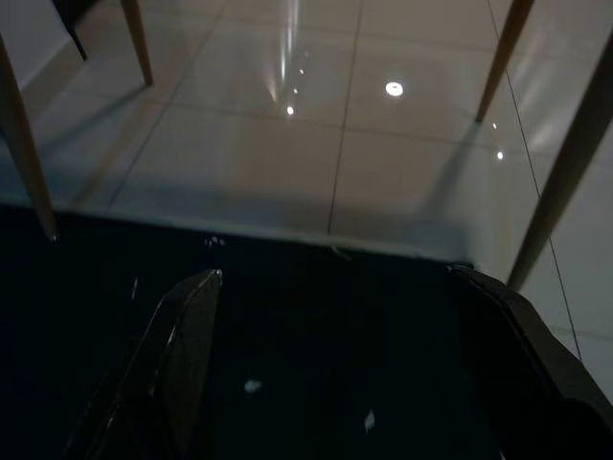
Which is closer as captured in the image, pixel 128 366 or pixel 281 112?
pixel 128 366

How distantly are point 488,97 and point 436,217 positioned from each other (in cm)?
40.5

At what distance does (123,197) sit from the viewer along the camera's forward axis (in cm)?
100.2

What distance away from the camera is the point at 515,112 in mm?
1221

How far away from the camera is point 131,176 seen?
1.042m

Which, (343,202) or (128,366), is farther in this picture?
(343,202)

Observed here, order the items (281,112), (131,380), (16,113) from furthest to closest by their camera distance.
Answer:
(281,112) → (16,113) → (131,380)

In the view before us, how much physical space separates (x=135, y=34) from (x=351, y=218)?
790 mm

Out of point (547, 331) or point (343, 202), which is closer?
point (547, 331)

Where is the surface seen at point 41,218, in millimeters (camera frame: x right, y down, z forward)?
(-592, -16, 868)

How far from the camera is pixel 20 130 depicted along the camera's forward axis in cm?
72.3

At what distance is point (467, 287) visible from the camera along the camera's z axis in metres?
0.093

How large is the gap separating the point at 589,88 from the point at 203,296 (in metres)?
0.651

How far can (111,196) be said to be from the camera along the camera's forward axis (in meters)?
1.003

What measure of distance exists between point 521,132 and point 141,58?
116.1cm

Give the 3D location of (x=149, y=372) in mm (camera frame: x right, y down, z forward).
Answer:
(-27, 25, 67)

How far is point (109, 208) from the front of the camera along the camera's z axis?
98.3 cm

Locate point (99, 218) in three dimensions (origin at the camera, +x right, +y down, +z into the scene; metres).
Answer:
(-0.511, -0.015, 0.956)

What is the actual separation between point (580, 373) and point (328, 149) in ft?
3.535

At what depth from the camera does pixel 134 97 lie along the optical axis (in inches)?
48.27

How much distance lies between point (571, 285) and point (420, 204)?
15.11 inches

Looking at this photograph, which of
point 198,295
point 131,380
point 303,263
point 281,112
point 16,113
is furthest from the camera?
point 281,112

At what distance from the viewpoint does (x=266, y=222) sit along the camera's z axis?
38.16 inches
